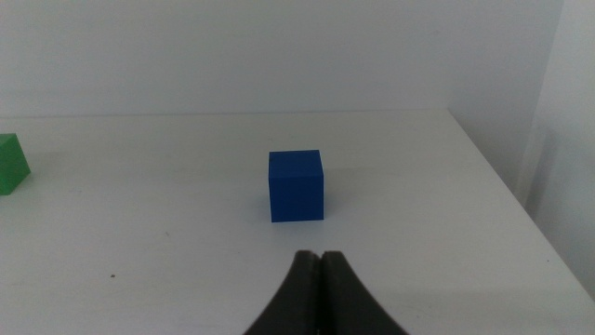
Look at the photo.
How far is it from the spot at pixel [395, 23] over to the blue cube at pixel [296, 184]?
They're about 13.3 in apart.
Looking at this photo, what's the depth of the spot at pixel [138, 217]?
It's roughly 16.5 in from the lens.
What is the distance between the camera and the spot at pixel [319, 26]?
23.6 in or so.
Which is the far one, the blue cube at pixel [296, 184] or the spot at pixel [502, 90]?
That's the spot at pixel [502, 90].
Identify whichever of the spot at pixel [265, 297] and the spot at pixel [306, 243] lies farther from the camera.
The spot at pixel [306, 243] is more distant.
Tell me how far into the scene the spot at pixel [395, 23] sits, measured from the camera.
23.4 in from the camera.
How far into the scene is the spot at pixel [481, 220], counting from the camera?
Estimated at 15.7 in.
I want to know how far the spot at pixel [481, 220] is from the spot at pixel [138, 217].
I get 13.0 in.
